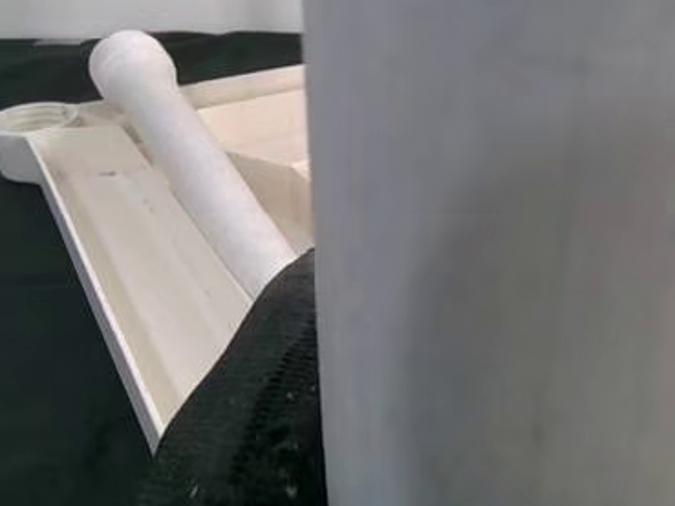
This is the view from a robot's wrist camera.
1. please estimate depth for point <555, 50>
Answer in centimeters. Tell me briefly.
Point <555, 50> lies at roughly 4.6 cm from the camera.
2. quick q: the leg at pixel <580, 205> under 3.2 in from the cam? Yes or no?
yes
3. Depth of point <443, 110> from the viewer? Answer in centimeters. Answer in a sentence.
The estimated depth of point <443, 110> from the camera is 5.1 cm.
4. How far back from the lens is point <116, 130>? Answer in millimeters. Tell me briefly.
From the lens, point <116, 130> is about 458 mm away.
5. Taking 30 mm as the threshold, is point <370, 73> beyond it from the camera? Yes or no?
yes
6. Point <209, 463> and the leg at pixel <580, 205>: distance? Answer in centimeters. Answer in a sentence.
In the real scene, point <209, 463> and the leg at pixel <580, 205> are separated by 3.6 cm, point to point.
